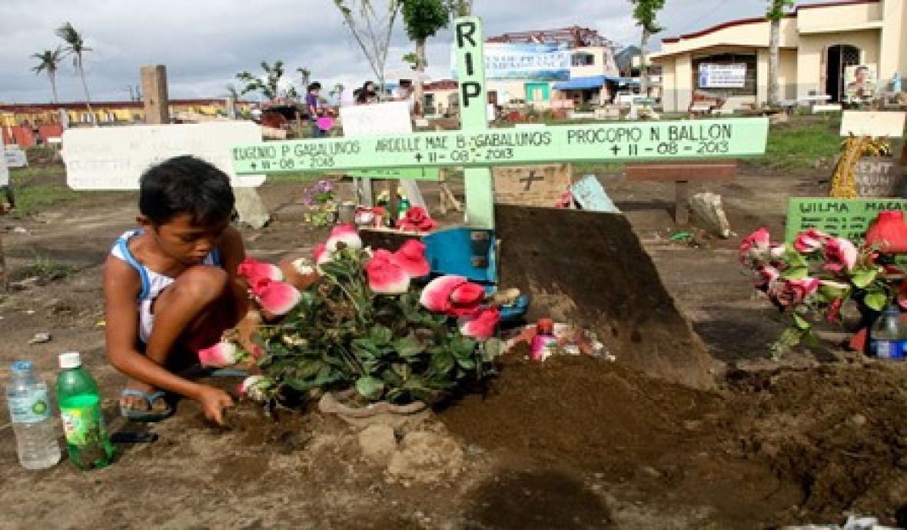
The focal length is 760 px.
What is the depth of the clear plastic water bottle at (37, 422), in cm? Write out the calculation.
Endpoints: (20, 361), (43, 469)
Physical size: about 39.4 cm
Size in the image = sqrt((43 - 20)^2 + (469 - 361)^2) = 110 px
Distance = focal length * physical size / size in the image = 760 * 39.4 / 110 = 272.2 cm
